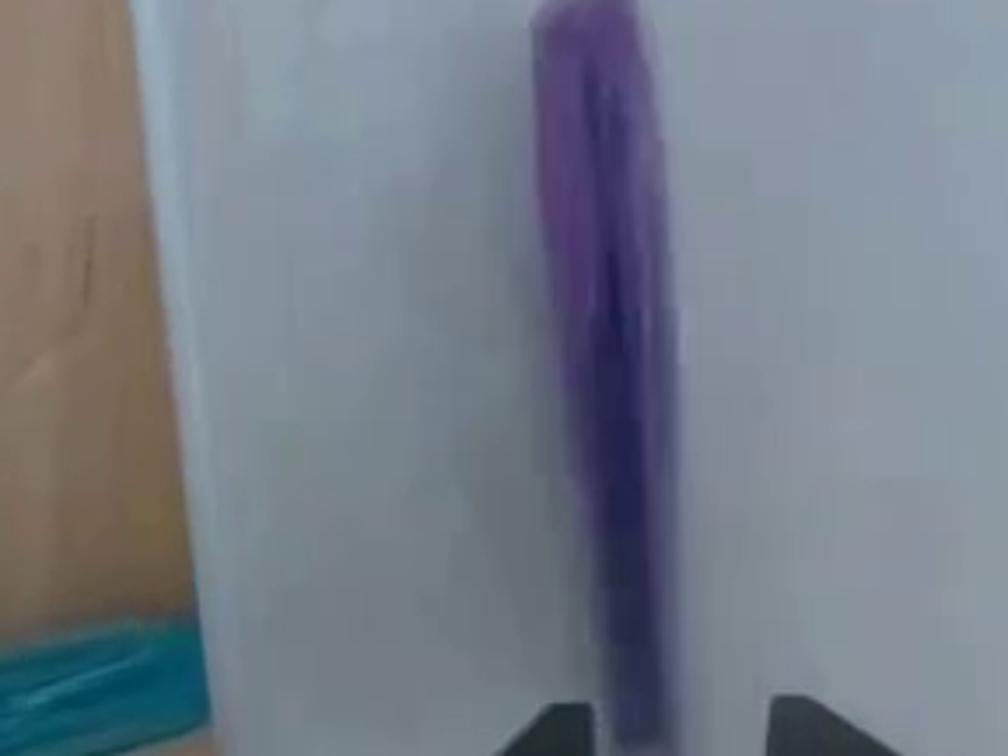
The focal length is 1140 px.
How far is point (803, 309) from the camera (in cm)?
13.9
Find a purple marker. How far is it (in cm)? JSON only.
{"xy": [596, 138], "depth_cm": 12.6}
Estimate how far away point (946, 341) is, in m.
0.15
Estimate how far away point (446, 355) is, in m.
0.13
